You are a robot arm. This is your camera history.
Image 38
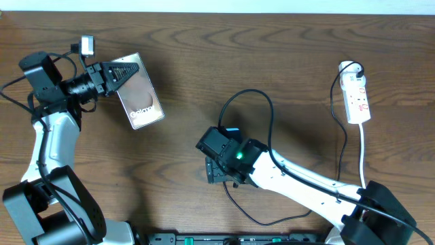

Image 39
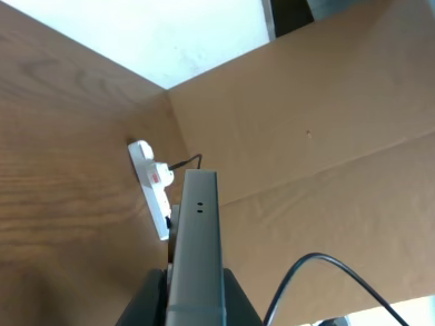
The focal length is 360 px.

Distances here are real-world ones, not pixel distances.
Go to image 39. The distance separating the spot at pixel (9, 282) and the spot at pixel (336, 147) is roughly 89 cm.
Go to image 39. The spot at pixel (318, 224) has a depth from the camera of 105 cm.
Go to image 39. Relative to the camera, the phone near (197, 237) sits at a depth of 9 cm.
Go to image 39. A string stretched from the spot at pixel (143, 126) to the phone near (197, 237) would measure 79 cm.
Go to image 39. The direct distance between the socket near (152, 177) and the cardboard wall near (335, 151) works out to 56 cm.
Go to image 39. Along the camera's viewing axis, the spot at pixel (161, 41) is 82 cm out.
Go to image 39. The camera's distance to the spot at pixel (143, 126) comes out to 86 cm.
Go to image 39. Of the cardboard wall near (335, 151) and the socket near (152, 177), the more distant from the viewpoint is the cardboard wall.
